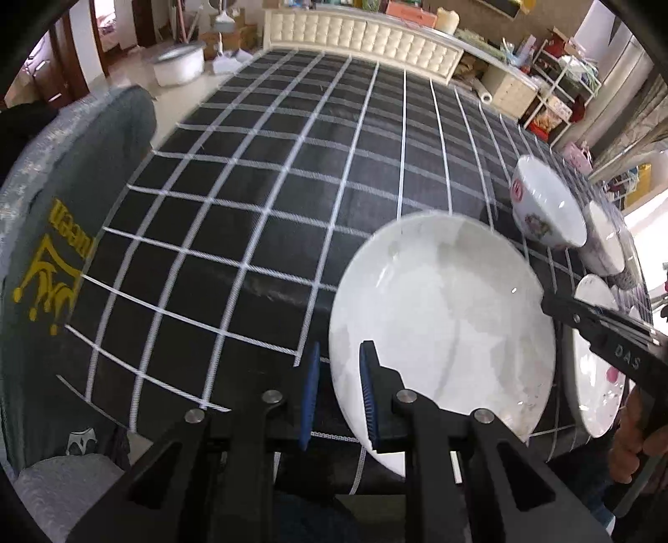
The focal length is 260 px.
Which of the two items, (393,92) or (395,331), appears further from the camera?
(393,92)

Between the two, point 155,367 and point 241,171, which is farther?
point 241,171

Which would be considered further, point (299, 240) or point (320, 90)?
point (320, 90)

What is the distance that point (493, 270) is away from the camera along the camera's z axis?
17.9 centimetres

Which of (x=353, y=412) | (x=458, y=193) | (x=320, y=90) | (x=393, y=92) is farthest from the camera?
(x=393, y=92)

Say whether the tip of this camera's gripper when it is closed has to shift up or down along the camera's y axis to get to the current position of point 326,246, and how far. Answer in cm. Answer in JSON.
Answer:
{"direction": "up", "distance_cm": 5.9}

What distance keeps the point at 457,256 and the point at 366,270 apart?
0.262 ft

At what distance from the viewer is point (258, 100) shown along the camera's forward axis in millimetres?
238

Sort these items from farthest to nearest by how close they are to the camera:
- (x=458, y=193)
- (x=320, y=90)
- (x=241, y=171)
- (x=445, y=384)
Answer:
(x=320, y=90), (x=458, y=193), (x=241, y=171), (x=445, y=384)

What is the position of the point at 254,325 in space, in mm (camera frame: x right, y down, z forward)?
(-52, 28, 152)

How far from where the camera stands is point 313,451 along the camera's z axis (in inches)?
5.06

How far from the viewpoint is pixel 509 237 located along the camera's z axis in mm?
221

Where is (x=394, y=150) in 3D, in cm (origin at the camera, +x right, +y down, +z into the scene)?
(5.9, -13.4, 23.5)

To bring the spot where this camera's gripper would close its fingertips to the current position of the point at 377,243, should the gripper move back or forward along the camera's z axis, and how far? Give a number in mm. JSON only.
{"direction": "forward", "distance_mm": 26}

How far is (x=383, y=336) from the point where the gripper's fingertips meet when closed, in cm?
3.9

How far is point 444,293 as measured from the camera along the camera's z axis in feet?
0.58

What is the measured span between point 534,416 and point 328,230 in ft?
0.71

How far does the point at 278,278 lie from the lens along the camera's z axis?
166 mm

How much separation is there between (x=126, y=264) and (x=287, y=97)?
253 millimetres

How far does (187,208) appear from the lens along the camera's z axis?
6.83 inches

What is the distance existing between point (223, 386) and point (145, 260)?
0.363 ft

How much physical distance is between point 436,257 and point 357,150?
0.13m

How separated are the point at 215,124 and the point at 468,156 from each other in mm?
297

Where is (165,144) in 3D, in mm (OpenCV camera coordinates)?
(-181, -142, 196)

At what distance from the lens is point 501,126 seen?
1.086 ft

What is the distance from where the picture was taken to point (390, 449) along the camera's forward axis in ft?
0.22

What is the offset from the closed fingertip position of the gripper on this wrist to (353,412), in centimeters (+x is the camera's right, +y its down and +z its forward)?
(0.9, 3.4, -1.0)
